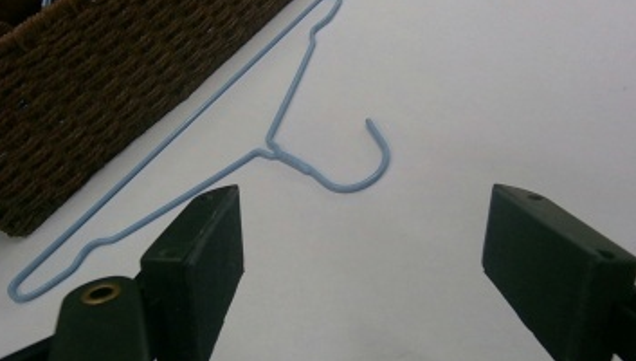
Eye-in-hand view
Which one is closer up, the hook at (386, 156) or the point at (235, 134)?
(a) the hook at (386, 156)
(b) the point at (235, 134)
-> a
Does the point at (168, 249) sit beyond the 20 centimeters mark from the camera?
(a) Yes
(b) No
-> b
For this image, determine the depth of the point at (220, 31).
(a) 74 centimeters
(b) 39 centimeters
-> b
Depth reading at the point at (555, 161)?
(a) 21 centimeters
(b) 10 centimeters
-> a
